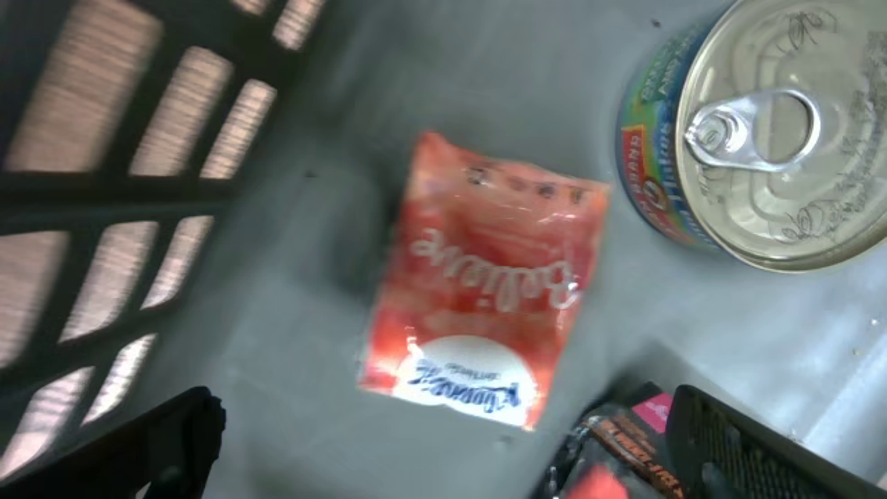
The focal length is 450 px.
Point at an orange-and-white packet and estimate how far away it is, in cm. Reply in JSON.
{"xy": [494, 257], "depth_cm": 11.0}
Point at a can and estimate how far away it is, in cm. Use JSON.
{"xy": [750, 137], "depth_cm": 11.3}
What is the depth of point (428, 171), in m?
0.109
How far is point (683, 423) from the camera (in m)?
0.089
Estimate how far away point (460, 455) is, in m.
0.160
